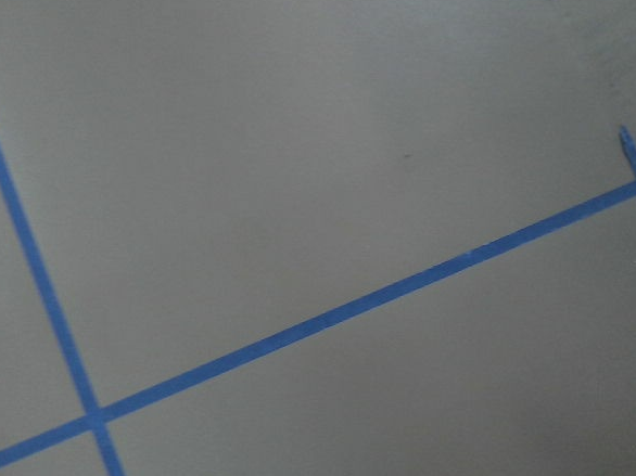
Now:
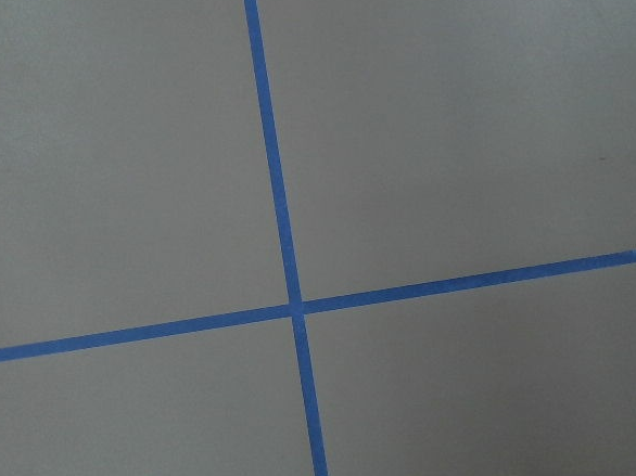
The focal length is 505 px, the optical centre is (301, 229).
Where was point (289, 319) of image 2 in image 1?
[89, 433]
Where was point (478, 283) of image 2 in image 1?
[299, 335]
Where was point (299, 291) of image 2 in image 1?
[94, 397]
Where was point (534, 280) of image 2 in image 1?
[362, 315]
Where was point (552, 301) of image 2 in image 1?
[389, 334]
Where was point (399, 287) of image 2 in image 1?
[210, 363]
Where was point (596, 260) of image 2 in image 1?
[427, 274]
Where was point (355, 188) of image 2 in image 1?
[134, 259]
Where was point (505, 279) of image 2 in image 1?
[328, 322]
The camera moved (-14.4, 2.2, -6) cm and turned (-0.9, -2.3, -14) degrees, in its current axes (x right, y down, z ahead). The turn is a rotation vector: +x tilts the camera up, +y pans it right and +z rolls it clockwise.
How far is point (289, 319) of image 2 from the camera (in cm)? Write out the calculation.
In image 1: (89, 433)
Lens distortion: small
Corrected for the turn = (89, 433) rotated by (0.9, 2.3, 14) degrees = (73, 367)
Parallax in x = 73 - 289 = -216 px
Pixels from centre = 73 - 301 = -228 px
Depth = (focal length * move right - pixels from centre * move ahead) / parallax = (505 * (-14.4) - (-228) * (-6)) / (-216) = (-7272 - 1368) / (-216) = -8640 / (-216) = 40.0 cm
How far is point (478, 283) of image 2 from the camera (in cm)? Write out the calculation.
In image 1: (299, 335)
Lens distortion: small
Corrected for the turn = (299, 335) rotated by (0.9, 2.3, 14) degrees = (295, 326)
Parallax in x = 295 - 478 = -183 px
Pixels from centre = 295 - 301 = -6 px
Depth = (focal length * move right - pixels from centre * move ahead) / parallax = (505 * (-14.4) - (-6) * (-6)) / (-183) = (-7272 - 36) / (-183) = -7308 / (-183) = 39.9 cm
